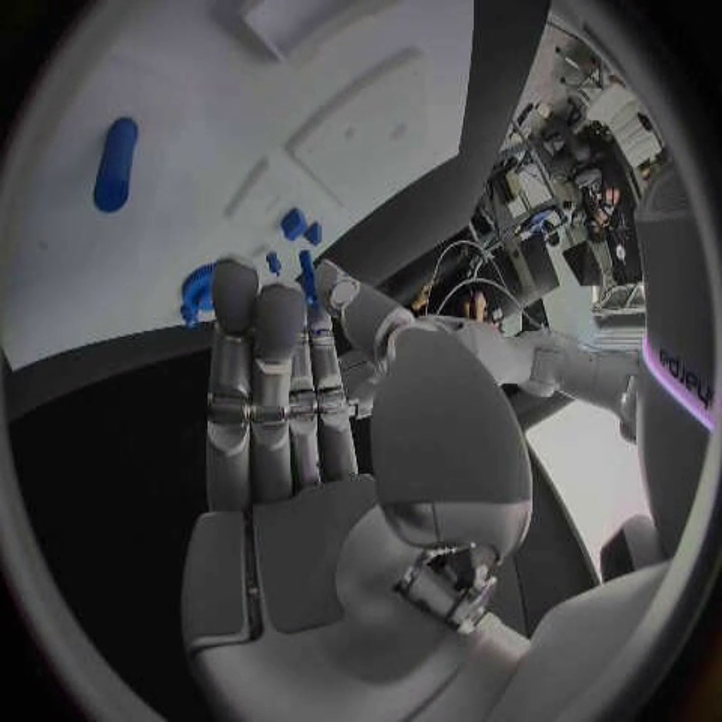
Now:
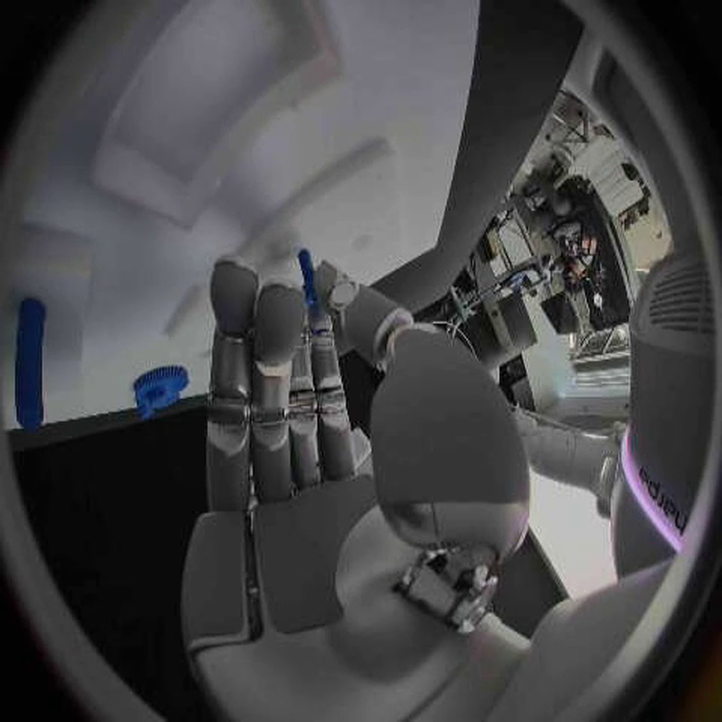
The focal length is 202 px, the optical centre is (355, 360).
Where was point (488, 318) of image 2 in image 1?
[509, 257]
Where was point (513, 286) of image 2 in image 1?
[534, 228]
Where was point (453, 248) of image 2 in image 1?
[473, 164]
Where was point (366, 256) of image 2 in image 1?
[400, 153]
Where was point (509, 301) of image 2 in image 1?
[530, 243]
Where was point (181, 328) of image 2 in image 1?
[239, 209]
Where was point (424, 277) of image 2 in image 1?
[448, 194]
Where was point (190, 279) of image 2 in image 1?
[261, 148]
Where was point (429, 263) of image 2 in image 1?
[452, 177]
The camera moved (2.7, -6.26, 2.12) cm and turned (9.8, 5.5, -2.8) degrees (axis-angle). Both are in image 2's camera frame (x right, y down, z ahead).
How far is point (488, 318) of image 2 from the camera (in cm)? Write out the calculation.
In image 1: (509, 257)
Lens distortion: too large to triangulate
Depth by eye ≈ 106.3 cm
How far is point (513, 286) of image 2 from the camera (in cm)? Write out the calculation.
In image 1: (534, 228)
Lens distortion: too large to triangulate
Depth by eye ≈ 113.2 cm
